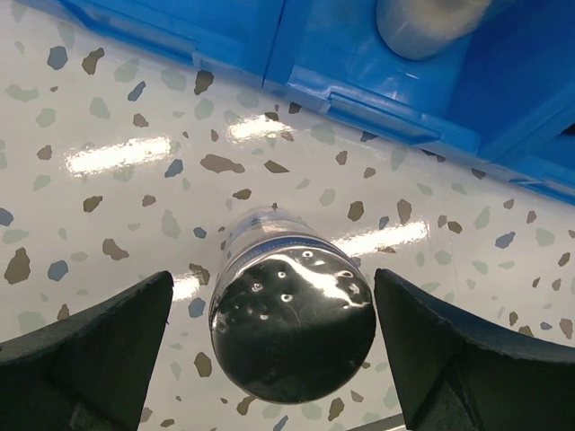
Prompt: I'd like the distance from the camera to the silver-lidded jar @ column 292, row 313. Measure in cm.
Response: 11.6 cm.

